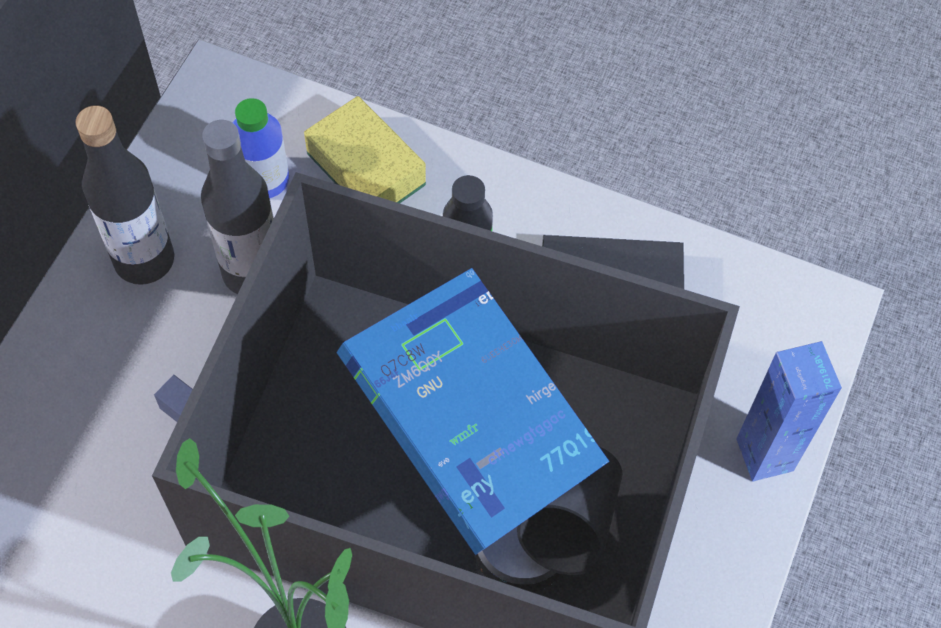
Prompt: please estimate depth for the book seen at (472, 409)
(Unit: metres)
Response: About 1.18 m.

Prompt: Tell me which of the bottle seen at (233, 204) and point (828, 466) is more distant from the lens.
Response: Point (828, 466).

Prompt: distance from camera to point (480, 84) (metres)?
Response: About 2.60 m.

Prompt: Give me the depth of the cup seen at (567, 532). (Unit: metres)
Response: About 1.26 m.

Prompt: depth of point (434, 339)
(Unit: metres)
Response: About 1.20 m.

Prompt: Any idea how far the bottle seen at (233, 204) is from the cup seen at (567, 532) (metres)?
Response: About 0.41 m.

Prompt: i need the depth for point (789, 471)
(Unit: metres)
Response: About 1.34 m.

Prompt: Please tell me the depth of point (146, 348) as seen from the camera. (Unit: metres)
Response: About 1.39 m.

